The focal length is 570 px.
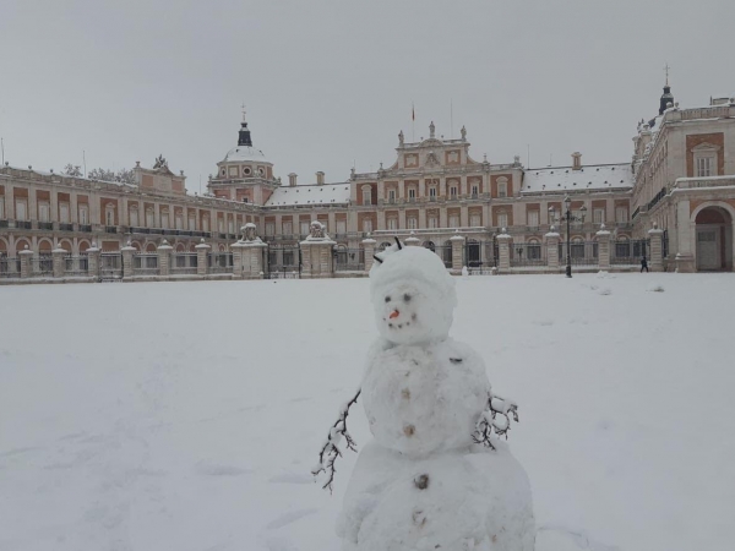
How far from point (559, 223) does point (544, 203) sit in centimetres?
373

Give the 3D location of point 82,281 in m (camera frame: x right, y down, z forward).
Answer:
(-17.23, 0.33, 34.73)

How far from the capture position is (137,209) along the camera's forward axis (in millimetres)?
52234

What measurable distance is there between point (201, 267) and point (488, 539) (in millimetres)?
34480

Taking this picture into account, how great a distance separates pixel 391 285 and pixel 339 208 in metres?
63.6

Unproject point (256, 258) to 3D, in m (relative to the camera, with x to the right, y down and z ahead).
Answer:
(-6.60, -0.99, 34.17)

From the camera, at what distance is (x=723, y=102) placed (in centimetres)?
3779

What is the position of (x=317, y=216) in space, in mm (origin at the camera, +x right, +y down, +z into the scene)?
(-5680, -6824, 65762)

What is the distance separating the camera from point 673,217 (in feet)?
101

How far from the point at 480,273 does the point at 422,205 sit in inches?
1096

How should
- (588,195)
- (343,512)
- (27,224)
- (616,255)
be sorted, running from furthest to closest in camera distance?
(588,195)
(27,224)
(616,255)
(343,512)

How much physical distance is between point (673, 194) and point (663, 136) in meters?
6.02

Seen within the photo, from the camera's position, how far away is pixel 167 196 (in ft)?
180

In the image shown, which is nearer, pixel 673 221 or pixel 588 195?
pixel 673 221

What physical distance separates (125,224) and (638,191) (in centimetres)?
4595

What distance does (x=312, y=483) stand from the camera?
373cm

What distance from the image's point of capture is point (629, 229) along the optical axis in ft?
184

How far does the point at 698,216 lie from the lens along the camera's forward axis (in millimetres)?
32769

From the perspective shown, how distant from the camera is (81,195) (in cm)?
4746

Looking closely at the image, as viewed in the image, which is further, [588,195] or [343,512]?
[588,195]

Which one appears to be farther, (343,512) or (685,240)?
(685,240)

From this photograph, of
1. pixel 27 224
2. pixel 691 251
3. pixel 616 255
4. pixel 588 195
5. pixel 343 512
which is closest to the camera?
pixel 343 512

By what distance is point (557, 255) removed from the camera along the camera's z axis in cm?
3273
